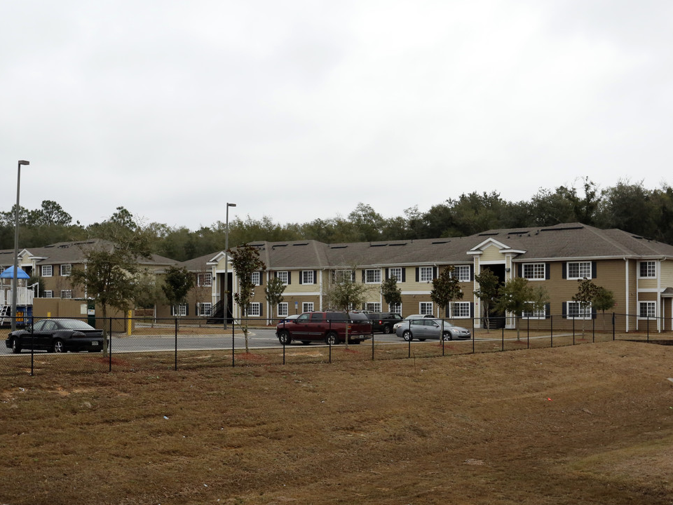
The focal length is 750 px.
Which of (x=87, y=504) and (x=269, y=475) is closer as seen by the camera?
(x=87, y=504)

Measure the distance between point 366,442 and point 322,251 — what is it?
5552 centimetres

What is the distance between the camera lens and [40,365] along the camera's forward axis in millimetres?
22027

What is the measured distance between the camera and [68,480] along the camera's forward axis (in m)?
14.8

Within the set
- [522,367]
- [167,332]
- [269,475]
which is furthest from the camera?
[167,332]

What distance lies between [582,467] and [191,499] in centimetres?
928

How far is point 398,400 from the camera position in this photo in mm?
24659

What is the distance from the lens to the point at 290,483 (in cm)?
1663

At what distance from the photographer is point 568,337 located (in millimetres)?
46967

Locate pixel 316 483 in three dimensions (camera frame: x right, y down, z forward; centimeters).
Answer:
(-45, 517, 1669)

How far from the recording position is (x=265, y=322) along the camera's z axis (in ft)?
231

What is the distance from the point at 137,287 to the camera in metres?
27.5

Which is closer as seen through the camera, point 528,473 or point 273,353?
point 528,473

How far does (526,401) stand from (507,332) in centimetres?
2596

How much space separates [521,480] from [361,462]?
13.7 feet

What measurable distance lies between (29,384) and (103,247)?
7933 mm

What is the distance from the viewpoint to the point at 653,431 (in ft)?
78.9

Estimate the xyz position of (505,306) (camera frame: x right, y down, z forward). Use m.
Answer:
(9.98, 3.20, 43.90)

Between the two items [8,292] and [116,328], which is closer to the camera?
[116,328]

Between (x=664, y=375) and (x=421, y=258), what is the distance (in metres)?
32.2

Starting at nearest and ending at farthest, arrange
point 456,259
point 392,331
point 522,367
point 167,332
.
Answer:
point 522,367
point 167,332
point 392,331
point 456,259

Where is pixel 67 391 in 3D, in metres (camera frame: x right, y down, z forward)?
(-7.07, 3.64, 19.67)

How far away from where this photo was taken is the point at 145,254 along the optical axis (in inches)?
1075
